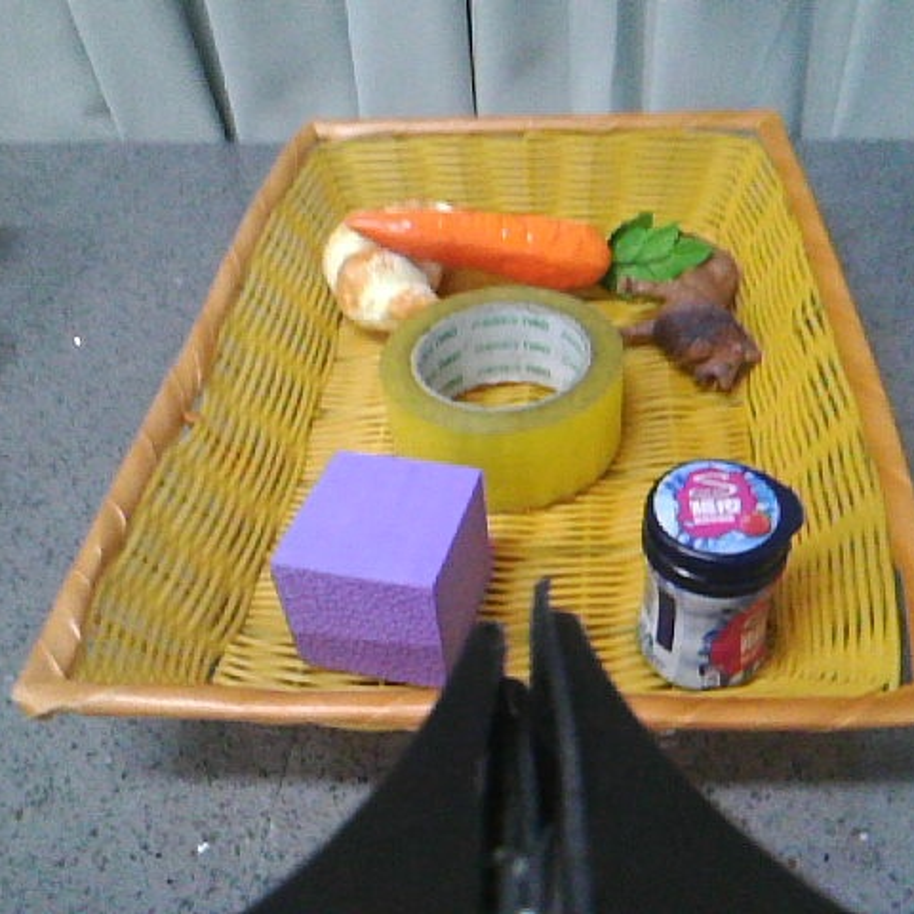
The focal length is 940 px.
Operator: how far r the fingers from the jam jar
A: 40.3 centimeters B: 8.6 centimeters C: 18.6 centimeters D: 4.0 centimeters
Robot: C: 18.6 centimeters
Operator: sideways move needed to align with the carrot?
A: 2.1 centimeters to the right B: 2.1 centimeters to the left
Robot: B: 2.1 centimeters to the left
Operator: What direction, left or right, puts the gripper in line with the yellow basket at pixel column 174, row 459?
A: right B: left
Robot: B: left
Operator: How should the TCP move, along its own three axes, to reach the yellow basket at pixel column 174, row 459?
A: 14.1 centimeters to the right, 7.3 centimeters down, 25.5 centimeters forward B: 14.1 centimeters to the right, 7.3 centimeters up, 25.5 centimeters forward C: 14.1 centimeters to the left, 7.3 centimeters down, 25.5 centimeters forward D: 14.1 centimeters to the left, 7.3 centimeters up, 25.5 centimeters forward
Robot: C: 14.1 centimeters to the left, 7.3 centimeters down, 25.5 centimeters forward
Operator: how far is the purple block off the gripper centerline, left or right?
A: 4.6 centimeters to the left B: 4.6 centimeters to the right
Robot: A: 4.6 centimeters to the left
